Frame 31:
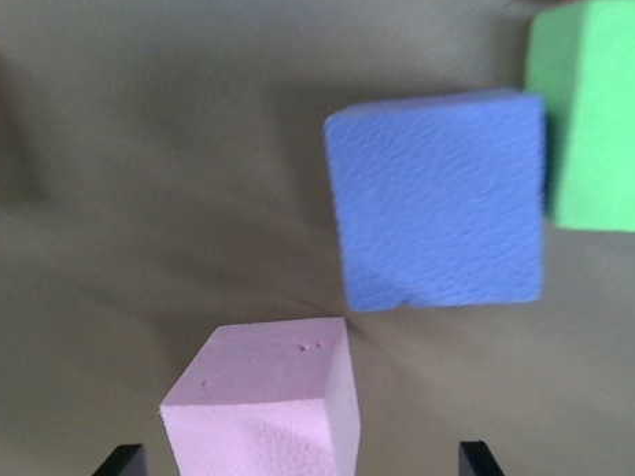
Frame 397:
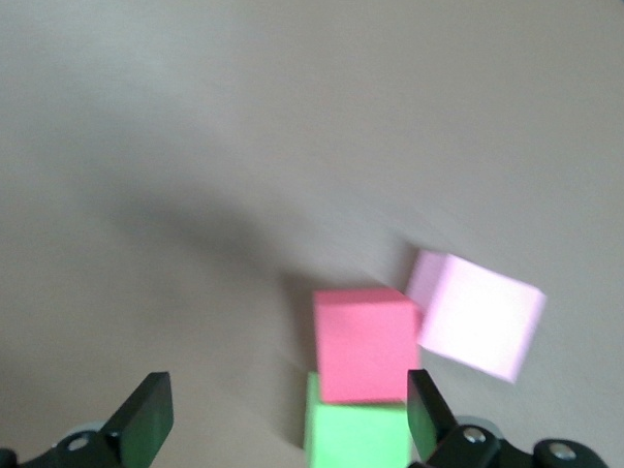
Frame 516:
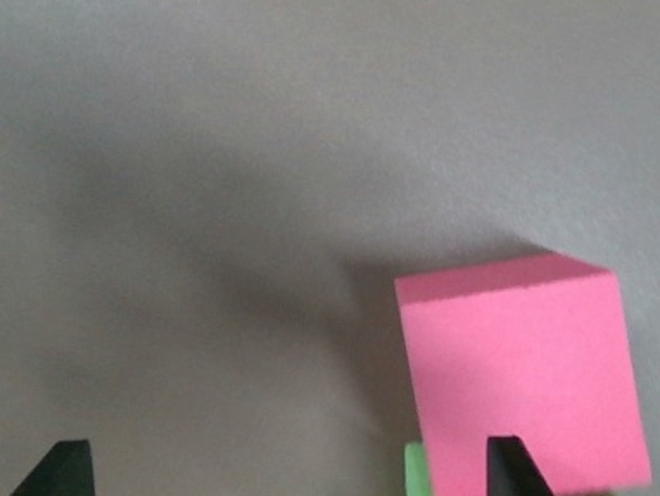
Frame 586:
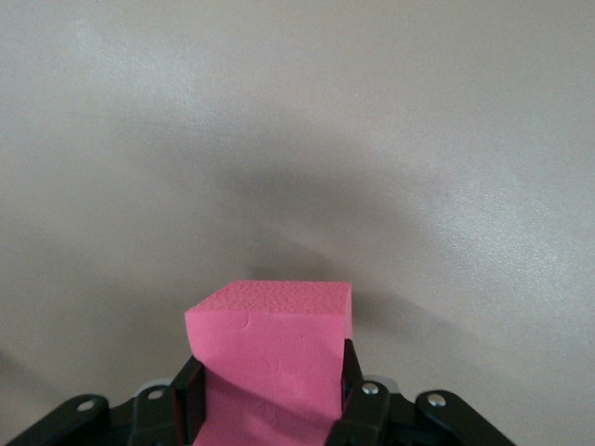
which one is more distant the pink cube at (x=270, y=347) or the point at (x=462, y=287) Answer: The point at (x=462, y=287).
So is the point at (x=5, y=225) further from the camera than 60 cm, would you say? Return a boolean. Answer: False
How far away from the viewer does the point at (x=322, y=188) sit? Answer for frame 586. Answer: About 21.7 cm.
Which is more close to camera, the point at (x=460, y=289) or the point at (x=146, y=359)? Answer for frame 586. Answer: The point at (x=460, y=289).
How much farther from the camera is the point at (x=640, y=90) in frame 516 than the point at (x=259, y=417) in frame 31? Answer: 5.8 cm.
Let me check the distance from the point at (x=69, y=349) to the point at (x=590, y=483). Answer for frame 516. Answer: About 18.2 cm.
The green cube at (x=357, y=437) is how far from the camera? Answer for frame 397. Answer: About 23.6 cm.
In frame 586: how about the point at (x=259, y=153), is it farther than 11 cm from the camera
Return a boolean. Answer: True
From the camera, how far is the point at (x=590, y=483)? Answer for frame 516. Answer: About 18.9 cm.
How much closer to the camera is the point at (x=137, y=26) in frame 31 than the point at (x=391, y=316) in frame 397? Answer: 3.8 cm.
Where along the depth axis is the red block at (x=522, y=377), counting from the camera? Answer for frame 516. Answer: About 19.0 cm.
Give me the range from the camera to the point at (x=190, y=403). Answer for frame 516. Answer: About 25.0 cm.
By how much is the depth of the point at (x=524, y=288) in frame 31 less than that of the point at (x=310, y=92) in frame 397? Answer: 15.0 cm.
